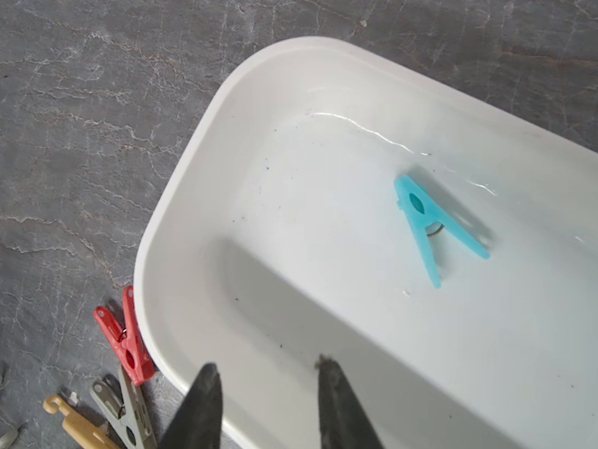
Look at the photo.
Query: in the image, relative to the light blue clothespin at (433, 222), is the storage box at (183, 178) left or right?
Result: left
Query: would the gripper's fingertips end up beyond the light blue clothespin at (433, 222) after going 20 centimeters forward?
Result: Yes
